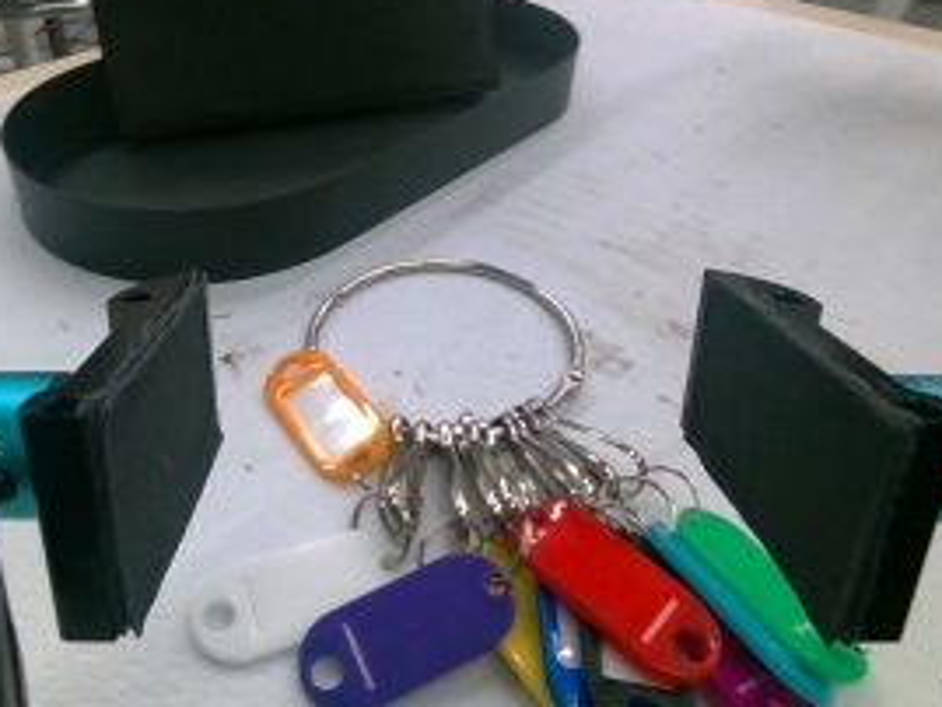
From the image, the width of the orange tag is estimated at 2.2 centimetres.
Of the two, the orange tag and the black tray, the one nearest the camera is the orange tag.
